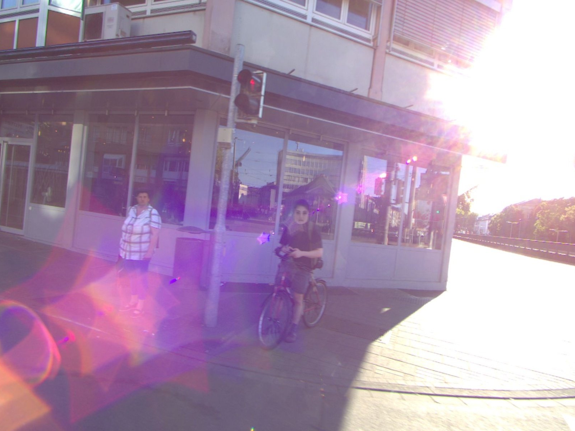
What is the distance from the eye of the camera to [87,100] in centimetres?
707

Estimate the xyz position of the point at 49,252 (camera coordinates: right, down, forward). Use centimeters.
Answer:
(-506, 76, 758)

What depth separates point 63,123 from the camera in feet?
35.7

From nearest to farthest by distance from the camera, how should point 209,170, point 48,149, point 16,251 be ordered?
point 209,170 < point 16,251 < point 48,149

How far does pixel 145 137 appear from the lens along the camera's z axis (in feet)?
42.6

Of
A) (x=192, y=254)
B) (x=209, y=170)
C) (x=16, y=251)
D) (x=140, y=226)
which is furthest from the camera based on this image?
(x=16, y=251)

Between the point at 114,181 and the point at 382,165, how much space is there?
11967 millimetres

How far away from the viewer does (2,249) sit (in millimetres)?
7406

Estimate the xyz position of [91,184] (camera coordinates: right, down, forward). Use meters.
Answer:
(-4.51, -0.68, 8.22)

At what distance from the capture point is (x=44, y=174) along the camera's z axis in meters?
11.1

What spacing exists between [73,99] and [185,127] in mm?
3611

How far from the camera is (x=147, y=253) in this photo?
15.1 ft

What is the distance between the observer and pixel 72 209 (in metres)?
7.92

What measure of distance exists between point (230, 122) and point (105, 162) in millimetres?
13952

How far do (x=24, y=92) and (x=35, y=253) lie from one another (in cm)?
312

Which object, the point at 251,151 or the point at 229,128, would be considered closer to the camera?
the point at 229,128

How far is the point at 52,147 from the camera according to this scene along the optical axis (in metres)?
14.0

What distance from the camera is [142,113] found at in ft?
24.0

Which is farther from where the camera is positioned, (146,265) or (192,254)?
(146,265)

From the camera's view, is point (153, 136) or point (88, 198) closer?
point (88, 198)

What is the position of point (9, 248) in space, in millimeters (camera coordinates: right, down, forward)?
(-5839, 667, 7513)

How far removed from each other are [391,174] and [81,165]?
9775 mm

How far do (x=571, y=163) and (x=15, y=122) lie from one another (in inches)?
556
